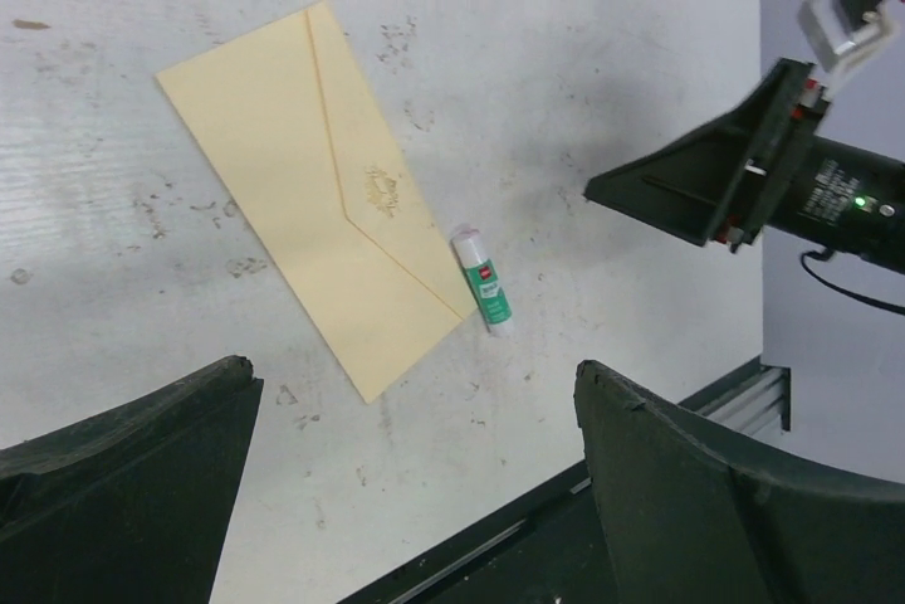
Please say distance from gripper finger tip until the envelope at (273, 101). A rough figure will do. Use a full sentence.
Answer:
The separation between the fingertips and the envelope at (273, 101) measures 9 inches.
